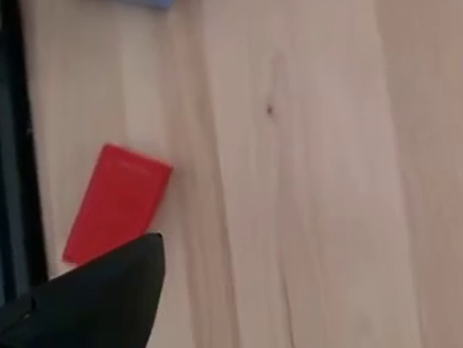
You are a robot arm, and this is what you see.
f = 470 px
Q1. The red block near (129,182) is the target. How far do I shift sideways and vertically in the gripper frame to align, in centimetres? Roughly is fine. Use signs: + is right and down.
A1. (-9, 3)

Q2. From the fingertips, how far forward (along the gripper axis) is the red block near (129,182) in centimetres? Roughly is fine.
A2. 12

